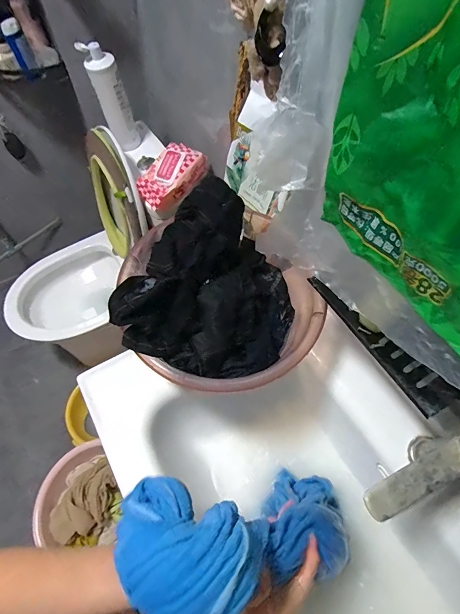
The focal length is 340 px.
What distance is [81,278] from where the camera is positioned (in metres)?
1.301

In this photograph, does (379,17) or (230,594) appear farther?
(230,594)

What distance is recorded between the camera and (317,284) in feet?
1.694

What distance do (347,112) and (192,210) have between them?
358 millimetres

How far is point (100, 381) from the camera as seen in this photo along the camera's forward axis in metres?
0.592

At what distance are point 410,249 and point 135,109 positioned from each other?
1175 mm

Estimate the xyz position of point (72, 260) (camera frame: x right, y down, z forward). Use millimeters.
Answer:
(-578, -170, 1251)

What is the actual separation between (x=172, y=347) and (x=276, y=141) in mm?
310

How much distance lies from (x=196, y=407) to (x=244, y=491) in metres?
0.191

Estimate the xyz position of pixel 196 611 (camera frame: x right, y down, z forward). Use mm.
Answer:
(-28, 251, 281)

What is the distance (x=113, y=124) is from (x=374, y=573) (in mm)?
1163

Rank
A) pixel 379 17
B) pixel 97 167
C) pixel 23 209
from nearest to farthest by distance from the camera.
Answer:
pixel 379 17 → pixel 97 167 → pixel 23 209

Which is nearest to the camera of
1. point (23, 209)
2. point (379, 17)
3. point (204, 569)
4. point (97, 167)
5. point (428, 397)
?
point (379, 17)

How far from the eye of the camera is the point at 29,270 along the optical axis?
3.970 ft

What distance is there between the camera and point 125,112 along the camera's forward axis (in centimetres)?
94.1

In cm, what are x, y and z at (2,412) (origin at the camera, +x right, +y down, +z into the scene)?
(-89.8, 41.5, 134.7)

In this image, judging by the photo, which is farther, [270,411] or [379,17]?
[270,411]

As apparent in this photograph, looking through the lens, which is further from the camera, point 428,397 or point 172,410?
point 172,410

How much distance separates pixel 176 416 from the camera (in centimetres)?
61.2

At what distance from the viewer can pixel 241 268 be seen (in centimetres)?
60.6

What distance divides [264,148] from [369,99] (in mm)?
121

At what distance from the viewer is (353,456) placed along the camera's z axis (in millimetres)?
641

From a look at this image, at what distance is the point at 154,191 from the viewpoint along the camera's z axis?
847 millimetres
